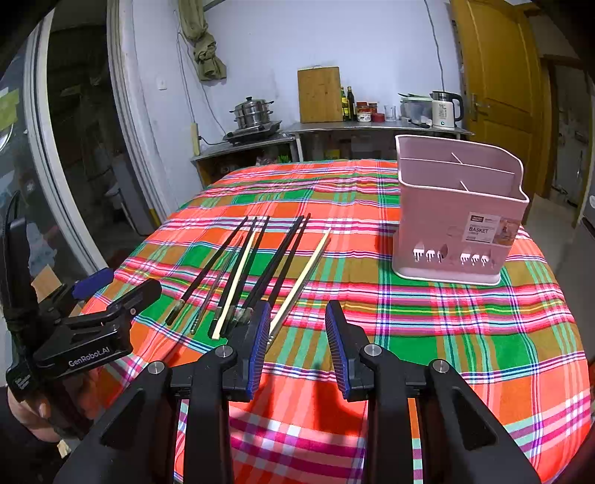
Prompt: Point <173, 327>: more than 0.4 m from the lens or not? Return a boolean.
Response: false

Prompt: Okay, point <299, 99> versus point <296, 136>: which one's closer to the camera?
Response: point <296, 136>

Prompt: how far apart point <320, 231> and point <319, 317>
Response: approximately 0.153 m

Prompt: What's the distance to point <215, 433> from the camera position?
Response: approximately 0.042 m

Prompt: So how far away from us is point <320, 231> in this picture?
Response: approximately 0.338 m

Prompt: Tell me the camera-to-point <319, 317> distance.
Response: approximately 0.218 m

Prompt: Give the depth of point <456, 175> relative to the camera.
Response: approximately 0.187 m

